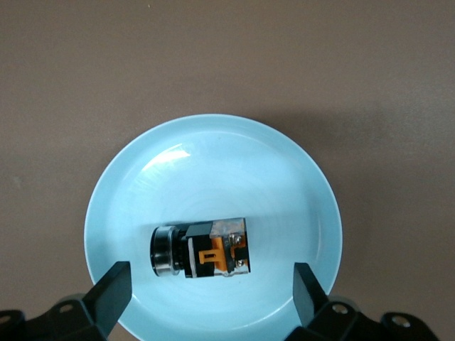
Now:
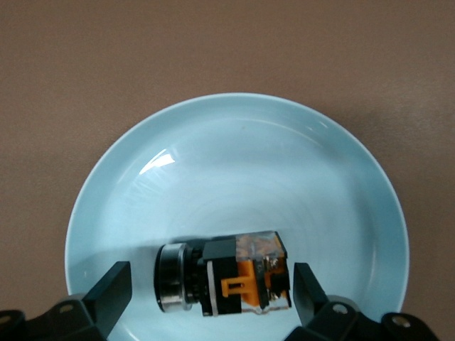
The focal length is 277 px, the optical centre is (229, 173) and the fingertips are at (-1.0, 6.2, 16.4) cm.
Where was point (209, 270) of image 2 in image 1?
[190, 244]
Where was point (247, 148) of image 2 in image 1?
[222, 154]
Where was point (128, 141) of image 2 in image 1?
[131, 149]
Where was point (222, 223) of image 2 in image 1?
[204, 211]
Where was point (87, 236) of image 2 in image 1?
[100, 222]
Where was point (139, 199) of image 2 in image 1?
[140, 192]
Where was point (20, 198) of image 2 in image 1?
[48, 191]
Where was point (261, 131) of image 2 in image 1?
[233, 141]
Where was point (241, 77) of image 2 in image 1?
[218, 99]
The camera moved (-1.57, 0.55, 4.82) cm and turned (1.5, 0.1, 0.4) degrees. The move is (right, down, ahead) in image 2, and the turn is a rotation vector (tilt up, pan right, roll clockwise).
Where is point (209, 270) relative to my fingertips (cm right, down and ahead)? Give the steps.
Same point in image 1: (190, 244)
Lens distortion: small
Corrected for the turn = (190, 244) rotated by (-1.5, -0.1, -0.4) degrees = (190, 252)
Disparity in x = 190 - 209 = -19 px
Pixels from centre = 190 - 229 = -39 px
Depth = (focal length * move right - pixels from centre * move ahead) / disparity = (277 * (-1.57) - (-39) * 4.82) / (-19) = (-434.89 - (-187.98)) / (-19) = -246.91 / (-19) = 13.0 cm
Right of the camera = (x - centre x) * depth / focal length = (209 - 229) * 13.0 / 277 = -0.9 cm
Down from the camera = (y - centre y) * depth / focal length = (270 - 173) * 13.0 / 277 = 4.6 cm
From the fingertips = (right, down, depth) - fingertips = (-0.9, 4.6, 13.0) - (-1.0, 6.2, 16.4) = (0.1, -1.6, -3.4) cm
If I closed now, would that point be between the fingertips? no
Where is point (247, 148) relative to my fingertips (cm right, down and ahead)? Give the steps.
Same point in image 1: (222, 154)
Lens distortion: small
Corrected for the turn = (222, 154) rotated by (-1.5, -0.1, -0.4) degrees = (221, 161)
Disparity in x = 221 - 247 = -26 px
Pixels from centre = 221 - 229 = -8 px
Depth = (focal length * move right - pixels from centre * move ahead) / disparity = (277 * (-1.57) - (-8) * 4.82) / (-26) = (-434.89 - (-38.56)) / (-26) = -396.33 / (-26) = 15.2 cm
Right of the camera = (x - centre x) * depth / focal length = (247 - 229) * 15.2 / 277 = 1.0 cm
Down from the camera = (y - centre y) * depth / focal length = (148 - 173) * 15.2 / 277 = -1.4 cm
From the fingertips = (right, down, depth) - fingertips = (1.0, -1.4, 15.2) - (-1.0, 6.2, 16.4) = (2.0, -7.6, -1.2) cm
If I closed now, would that point be between the fingertips? no
